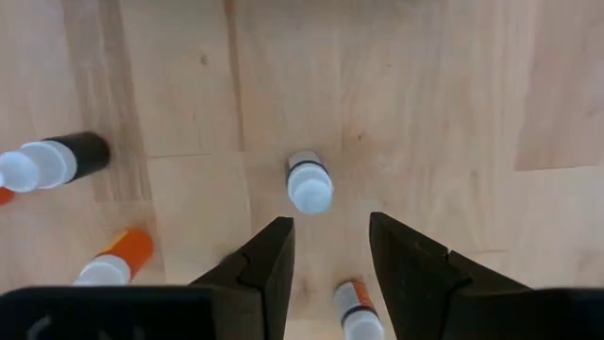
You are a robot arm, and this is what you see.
- Aligning with the black-labelled bottle @ (53, 161). Lateral correction? Vertical correction? A rough figure will do.
- left by 4 inches, up by 1 inch
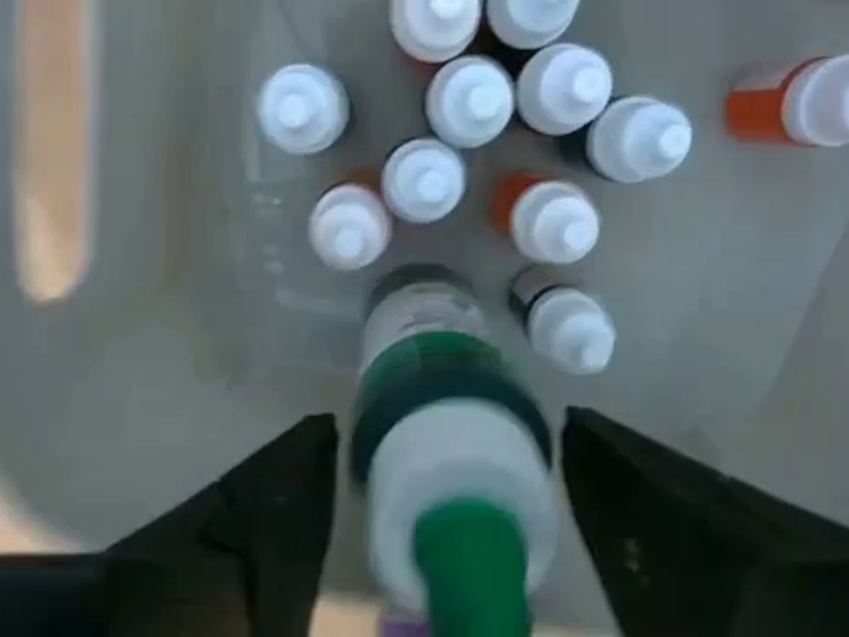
- Aligning with the small bottle @ (837, 99). Lateral correction? Vertical correction? A rough figure will do.
- right by 3 inches, up by 2 inches
